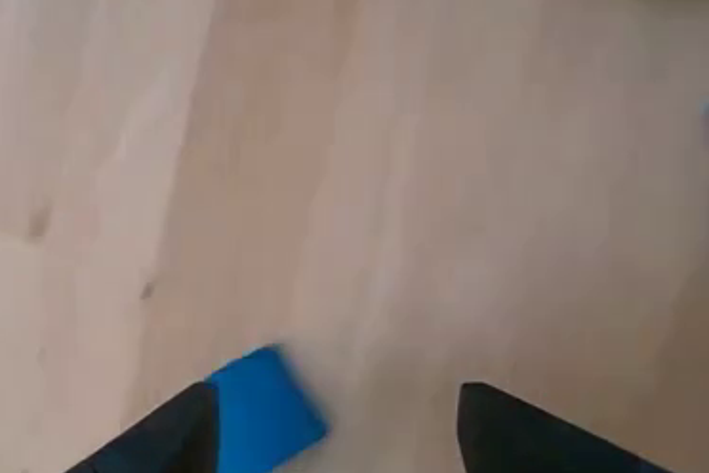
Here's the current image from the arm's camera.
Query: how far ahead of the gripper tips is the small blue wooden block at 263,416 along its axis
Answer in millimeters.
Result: About 45 millimeters
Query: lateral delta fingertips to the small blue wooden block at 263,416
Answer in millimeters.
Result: Left: 14 millimeters
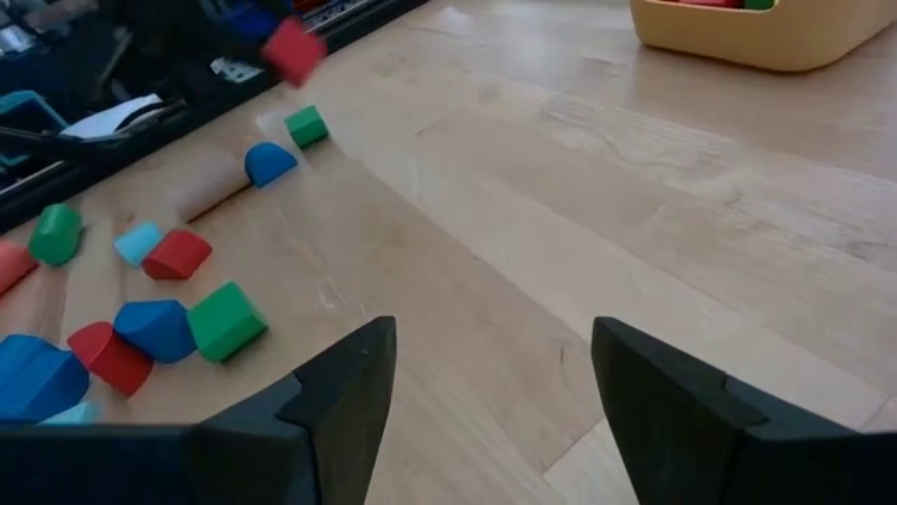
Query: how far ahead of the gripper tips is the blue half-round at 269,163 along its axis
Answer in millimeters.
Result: About 274 millimeters
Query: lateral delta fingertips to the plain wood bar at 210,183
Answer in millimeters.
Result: Left: 200 millimeters
